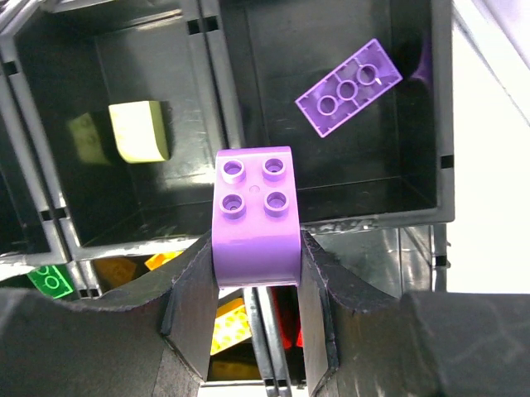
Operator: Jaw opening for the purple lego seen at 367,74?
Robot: About 32 mm
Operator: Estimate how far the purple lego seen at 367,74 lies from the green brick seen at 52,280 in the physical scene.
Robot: About 320 mm
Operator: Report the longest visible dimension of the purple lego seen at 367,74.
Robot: About 63 mm
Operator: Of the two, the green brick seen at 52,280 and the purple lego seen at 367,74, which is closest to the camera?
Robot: The purple lego
